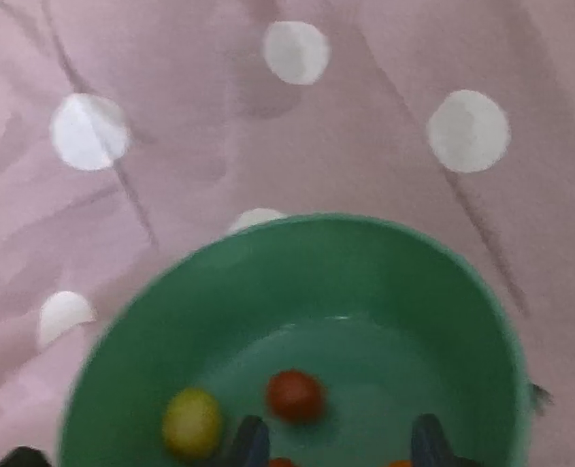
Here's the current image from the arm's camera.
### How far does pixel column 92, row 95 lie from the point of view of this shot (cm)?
31.5

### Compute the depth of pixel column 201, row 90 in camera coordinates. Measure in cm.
35.0

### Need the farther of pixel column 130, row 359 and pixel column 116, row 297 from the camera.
pixel column 116, row 297

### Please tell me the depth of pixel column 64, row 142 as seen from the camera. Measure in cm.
31.9

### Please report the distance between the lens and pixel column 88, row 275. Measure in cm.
36.7

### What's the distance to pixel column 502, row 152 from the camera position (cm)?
28.1

